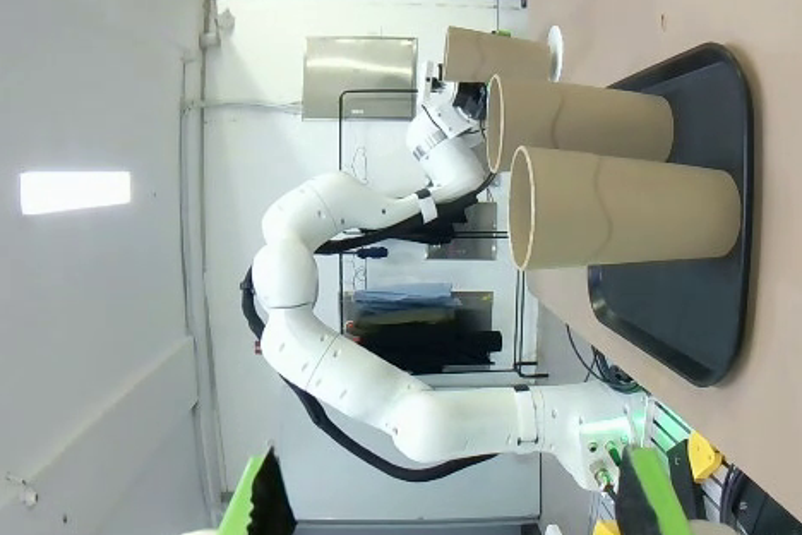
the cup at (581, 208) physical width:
0.07 meters
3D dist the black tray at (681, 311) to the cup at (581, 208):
0.18 meters
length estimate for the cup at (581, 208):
0.17 meters
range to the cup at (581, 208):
0.39 meters
